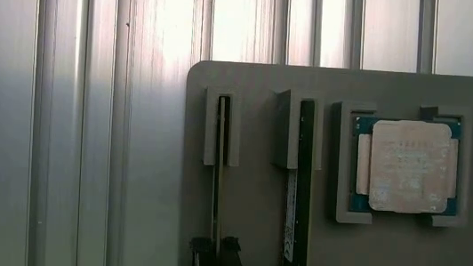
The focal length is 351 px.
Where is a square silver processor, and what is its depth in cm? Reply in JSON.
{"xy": [407, 165], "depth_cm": 16.1}
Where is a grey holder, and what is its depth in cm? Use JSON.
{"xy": [256, 213], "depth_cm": 17.1}
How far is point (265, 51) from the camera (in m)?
0.181
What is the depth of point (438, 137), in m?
0.161
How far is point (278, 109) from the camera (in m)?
0.167
